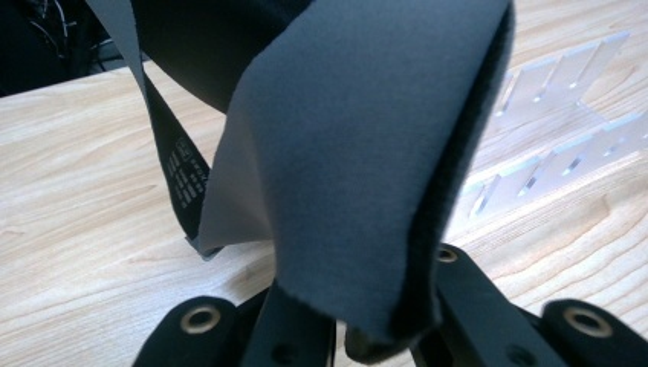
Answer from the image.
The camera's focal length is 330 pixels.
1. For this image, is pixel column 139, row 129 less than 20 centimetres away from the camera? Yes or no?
no
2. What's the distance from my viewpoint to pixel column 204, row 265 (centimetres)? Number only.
25.0
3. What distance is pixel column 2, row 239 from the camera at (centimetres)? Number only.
22.1
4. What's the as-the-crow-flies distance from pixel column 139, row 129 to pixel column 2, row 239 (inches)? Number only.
5.9
